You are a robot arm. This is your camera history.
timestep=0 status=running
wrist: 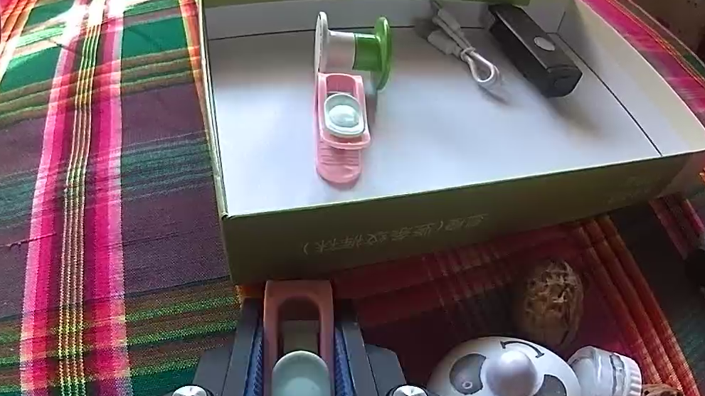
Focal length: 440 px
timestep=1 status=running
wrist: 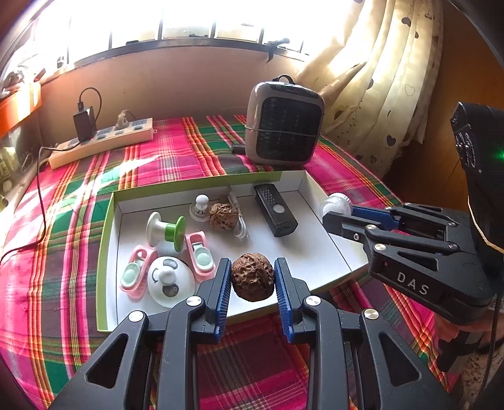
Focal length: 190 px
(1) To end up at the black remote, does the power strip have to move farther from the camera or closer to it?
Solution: closer
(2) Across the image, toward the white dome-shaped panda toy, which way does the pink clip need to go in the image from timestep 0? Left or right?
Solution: right
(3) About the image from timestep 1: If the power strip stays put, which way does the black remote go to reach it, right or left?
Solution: left
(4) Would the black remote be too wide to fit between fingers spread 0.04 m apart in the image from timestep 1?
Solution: nope
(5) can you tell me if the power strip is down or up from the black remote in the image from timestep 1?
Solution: up
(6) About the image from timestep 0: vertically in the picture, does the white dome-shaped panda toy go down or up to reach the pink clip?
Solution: up
